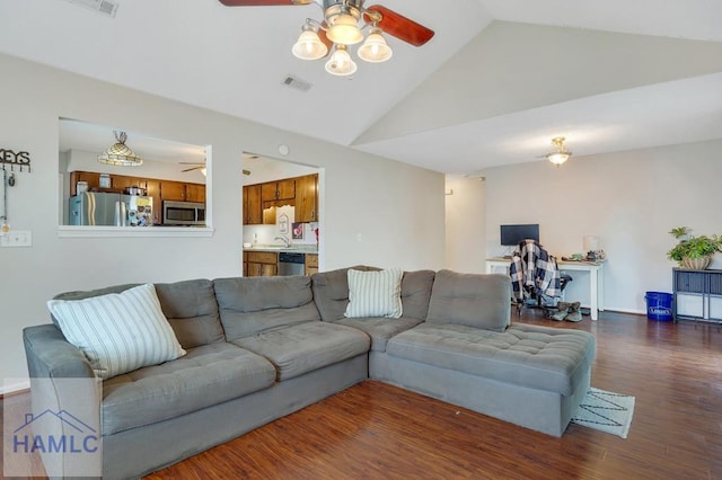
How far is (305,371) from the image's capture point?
2.41m

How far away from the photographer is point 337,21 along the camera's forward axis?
1903mm

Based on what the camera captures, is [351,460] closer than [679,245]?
Yes

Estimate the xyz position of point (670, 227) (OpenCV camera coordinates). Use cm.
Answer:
(440, -18, 527)

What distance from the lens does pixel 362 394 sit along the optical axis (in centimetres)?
272

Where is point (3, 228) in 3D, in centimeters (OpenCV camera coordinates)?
(-263, -9, 273)

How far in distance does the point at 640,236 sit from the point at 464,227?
3357 mm

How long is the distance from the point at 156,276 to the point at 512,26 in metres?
4.35

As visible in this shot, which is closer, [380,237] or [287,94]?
[287,94]

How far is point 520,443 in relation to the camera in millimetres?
2082

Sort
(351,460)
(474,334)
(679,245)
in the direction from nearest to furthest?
(351,460) → (474,334) → (679,245)

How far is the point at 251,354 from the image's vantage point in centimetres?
229

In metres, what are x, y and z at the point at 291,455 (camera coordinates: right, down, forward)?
(-0.37, 1.14, 1.96)

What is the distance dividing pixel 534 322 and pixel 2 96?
5830mm

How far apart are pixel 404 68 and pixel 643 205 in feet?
13.6

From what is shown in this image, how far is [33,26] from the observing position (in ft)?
8.61

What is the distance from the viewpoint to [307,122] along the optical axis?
14.9 feet

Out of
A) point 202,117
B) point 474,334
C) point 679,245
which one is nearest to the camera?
point 474,334

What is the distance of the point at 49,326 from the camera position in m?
2.14

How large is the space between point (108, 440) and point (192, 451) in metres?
0.43

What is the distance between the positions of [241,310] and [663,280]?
5853mm

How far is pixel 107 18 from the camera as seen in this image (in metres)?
2.71

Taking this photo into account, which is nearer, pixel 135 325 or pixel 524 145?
pixel 135 325
